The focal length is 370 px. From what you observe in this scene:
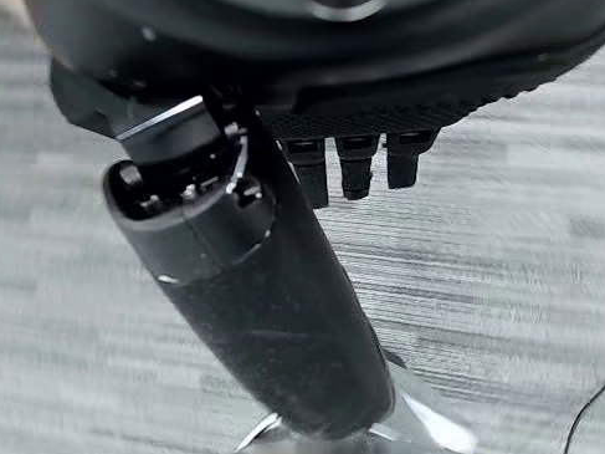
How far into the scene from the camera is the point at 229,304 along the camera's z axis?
71 millimetres

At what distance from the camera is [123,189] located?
6.7 centimetres

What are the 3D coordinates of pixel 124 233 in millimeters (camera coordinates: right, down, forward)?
(-30, 1, 65)

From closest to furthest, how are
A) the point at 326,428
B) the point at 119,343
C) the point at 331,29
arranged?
the point at 331,29, the point at 326,428, the point at 119,343

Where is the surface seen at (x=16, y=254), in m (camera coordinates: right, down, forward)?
(-0.549, 0.053, 0.736)

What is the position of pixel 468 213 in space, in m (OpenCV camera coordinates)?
(0.256, -0.021, 0.575)

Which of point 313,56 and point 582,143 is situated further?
point 582,143

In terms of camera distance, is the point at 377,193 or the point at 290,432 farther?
the point at 377,193

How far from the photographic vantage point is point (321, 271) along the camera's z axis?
0.08 metres

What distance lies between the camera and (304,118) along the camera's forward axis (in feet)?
0.24

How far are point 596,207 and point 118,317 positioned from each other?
791 mm

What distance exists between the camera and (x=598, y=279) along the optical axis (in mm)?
537

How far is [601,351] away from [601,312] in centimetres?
5.5

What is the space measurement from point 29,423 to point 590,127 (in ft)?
3.55

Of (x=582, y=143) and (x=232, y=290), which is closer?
(x=232, y=290)

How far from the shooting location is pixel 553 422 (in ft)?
1.75

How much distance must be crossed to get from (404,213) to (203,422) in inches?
19.01

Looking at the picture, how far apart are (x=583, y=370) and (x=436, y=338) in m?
0.21

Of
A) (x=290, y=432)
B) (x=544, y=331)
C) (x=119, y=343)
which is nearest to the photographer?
(x=290, y=432)

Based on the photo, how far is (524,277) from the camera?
0.56 m

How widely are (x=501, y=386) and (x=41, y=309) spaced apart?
80.8 centimetres

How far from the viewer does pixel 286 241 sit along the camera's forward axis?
0.07 m

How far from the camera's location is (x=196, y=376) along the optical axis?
25.13 inches
